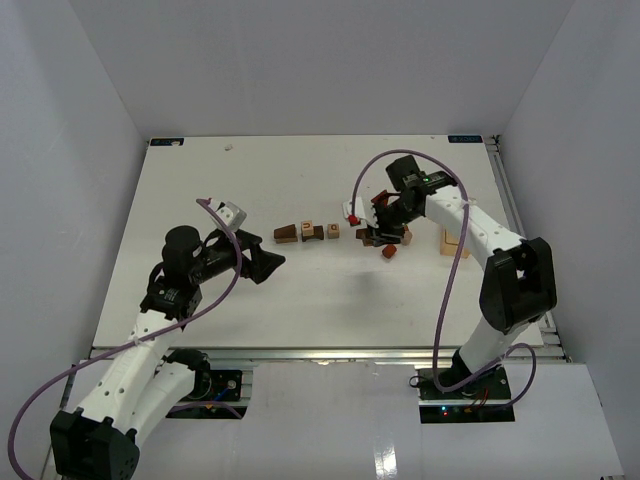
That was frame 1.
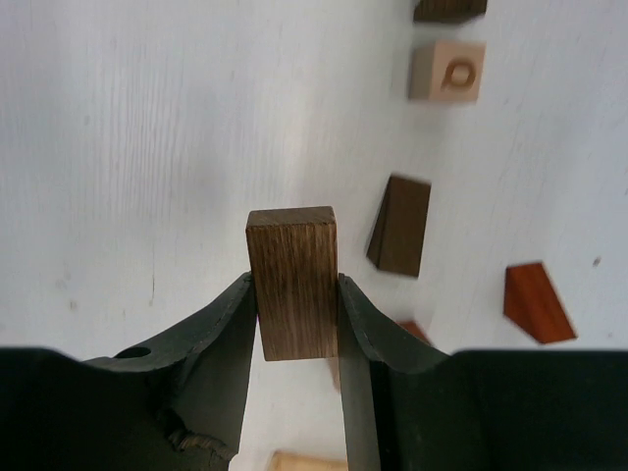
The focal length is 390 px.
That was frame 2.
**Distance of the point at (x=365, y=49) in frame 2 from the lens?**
0.224 metres.

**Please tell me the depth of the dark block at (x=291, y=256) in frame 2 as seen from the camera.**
0.132 metres.

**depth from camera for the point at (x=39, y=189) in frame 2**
0.222 metres.

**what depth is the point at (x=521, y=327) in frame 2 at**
0.276 metres.

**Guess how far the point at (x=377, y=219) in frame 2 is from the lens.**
0.257 metres.

